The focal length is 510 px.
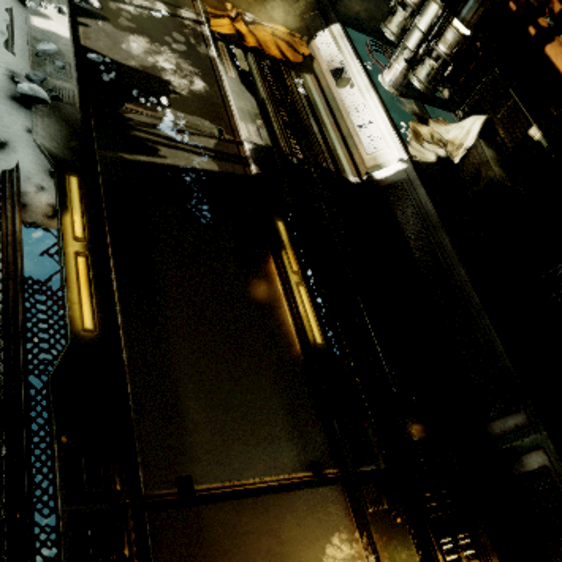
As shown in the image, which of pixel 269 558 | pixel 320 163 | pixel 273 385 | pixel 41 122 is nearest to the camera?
pixel 269 558

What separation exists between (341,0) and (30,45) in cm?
532

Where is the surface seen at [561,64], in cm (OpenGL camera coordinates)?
(365, 275, -669)

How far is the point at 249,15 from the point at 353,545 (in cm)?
678

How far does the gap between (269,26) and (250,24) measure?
0.42 metres

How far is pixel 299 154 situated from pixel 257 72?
4.50 feet

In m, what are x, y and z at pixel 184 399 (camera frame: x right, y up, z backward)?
(-0.61, -0.79, -3.32)

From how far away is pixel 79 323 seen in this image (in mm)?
3338

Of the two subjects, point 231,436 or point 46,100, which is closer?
point 231,436

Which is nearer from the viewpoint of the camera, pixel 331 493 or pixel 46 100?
pixel 331 493

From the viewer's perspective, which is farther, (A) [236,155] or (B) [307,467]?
(A) [236,155]

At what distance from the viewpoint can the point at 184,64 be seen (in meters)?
6.06

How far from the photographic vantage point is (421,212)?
19.0 feet

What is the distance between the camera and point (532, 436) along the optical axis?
4.12 meters

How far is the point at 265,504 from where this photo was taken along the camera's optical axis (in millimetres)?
3049

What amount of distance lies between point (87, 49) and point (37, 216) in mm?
2241

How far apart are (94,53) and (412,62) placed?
390 centimetres

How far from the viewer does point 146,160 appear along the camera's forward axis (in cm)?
473

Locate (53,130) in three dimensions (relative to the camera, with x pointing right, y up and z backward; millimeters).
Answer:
(-1678, 1073, -4386)

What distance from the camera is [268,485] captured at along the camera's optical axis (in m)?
3.15

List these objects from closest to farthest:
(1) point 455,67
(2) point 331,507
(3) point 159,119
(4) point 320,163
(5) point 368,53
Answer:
(2) point 331,507 → (3) point 159,119 → (4) point 320,163 → (5) point 368,53 → (1) point 455,67

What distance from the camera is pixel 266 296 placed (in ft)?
14.1

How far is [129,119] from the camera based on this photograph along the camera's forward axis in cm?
499
